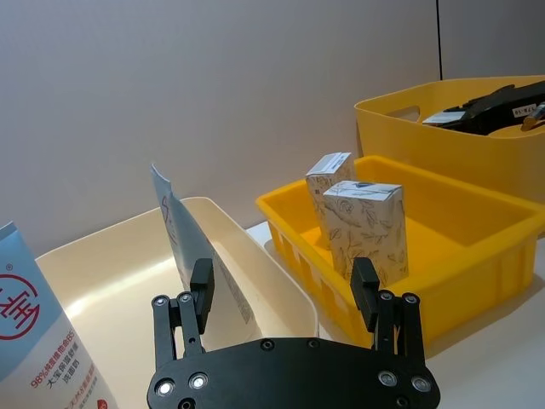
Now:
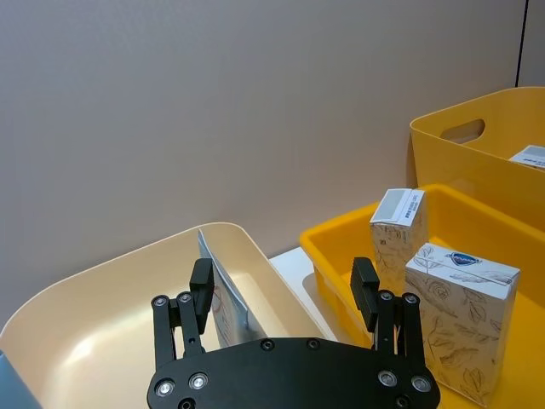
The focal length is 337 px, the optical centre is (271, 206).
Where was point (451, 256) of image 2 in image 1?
[356, 184]
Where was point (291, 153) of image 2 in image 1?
[250, 138]
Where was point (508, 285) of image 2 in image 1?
[389, 193]
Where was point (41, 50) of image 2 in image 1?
[41, 55]
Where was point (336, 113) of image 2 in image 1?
[286, 103]
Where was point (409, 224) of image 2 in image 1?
[333, 172]
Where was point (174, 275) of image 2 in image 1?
[155, 246]
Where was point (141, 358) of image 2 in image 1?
[125, 310]
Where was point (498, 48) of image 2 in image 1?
[421, 48]
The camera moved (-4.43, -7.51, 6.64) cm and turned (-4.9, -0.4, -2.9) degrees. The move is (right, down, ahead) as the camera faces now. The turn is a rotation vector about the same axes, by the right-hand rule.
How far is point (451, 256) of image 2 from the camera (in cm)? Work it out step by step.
Same point in image 1: (356, 184)
Lens distortion: small
With the camera's turn undone = (356, 184) rotated by (4.9, 0.4, 2.9) degrees = (361, 159)
Parallax in y = 159 - 256 = -97 px
Pixels from centre = 159 - 206 = -47 px
Depth = (focal length * move down - pixels from centre * move ahead) / parallax = (337 * (-7.51) - (-47) * 6.64) / (-97) = (-2530.87 - (-312.08)) / (-97) = -2218.79 / (-97) = 22.9 cm
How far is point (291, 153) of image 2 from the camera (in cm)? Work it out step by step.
Same point in image 1: (250, 138)
Lens distortion: small
With the camera's turn undone = (250, 138) rotated by (4.9, 0.4, 2.9) degrees = (256, 107)
Parallax in y = 107 - 153 = -46 px
Pixels from centre = 107 - 206 = -99 px
Depth = (focal length * move down - pixels from centre * move ahead) / parallax = (337 * (-7.51) - (-99) * 6.64) / (-46) = (-2530.87 - (-657.36)) / (-46) = -1873.51 / (-46) = 40.7 cm
